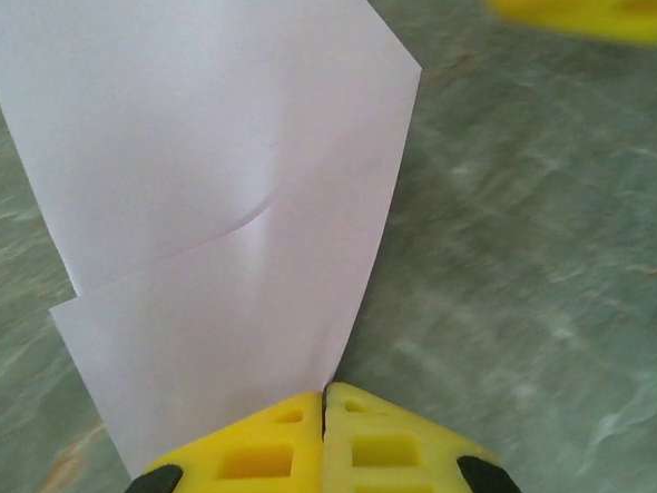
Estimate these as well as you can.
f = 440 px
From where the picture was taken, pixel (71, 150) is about 0.119 meters away.
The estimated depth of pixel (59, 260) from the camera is 0.115 meters.
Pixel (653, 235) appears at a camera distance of 0.106 meters.
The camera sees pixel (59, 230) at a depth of 0.116 meters.
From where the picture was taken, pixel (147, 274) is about 0.107 meters away.
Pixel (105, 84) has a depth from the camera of 0.123 meters.
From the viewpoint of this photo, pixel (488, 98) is 0.123 meters away.
